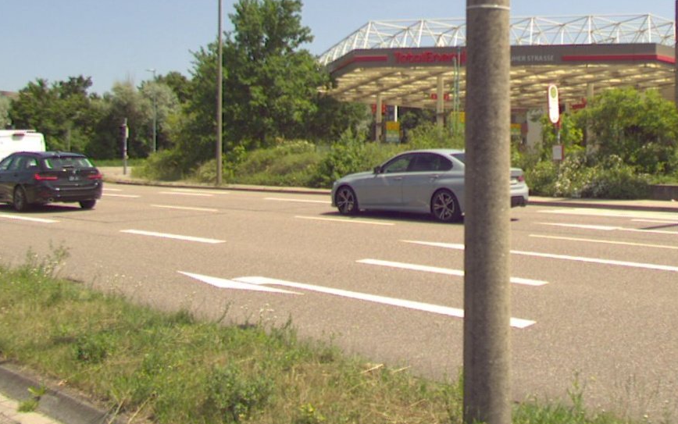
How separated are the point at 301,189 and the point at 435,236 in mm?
18179

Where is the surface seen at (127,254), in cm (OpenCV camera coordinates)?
(-301, 57, 1174)

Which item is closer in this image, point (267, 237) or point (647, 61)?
point (267, 237)

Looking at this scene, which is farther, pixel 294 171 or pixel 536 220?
pixel 294 171

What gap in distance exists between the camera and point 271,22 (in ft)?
126

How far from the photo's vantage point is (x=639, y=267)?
29.9 feet

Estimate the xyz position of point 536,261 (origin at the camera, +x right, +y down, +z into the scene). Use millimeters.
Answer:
(2521, 613, 9807)

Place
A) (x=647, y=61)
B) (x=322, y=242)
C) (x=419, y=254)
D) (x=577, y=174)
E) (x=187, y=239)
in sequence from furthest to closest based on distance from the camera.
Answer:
(x=647, y=61) → (x=577, y=174) → (x=187, y=239) → (x=322, y=242) → (x=419, y=254)

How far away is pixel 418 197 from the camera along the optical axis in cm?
1573

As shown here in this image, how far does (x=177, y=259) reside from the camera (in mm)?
10849

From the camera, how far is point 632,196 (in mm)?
20992

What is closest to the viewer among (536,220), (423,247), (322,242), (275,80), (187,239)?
(423,247)

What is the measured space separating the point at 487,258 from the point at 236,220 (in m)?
8.14

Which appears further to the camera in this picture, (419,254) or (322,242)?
(322,242)

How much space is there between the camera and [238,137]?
3850cm

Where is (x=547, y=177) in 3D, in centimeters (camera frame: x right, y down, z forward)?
(398, -63, 1456)

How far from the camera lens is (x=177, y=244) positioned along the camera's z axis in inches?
505

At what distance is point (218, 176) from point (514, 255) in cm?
2455

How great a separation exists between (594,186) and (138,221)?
1249 centimetres

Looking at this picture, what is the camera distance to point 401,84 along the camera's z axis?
138ft

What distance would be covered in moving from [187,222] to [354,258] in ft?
23.5

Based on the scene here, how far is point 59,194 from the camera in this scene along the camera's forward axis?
18.2m

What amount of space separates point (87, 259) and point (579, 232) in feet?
25.4
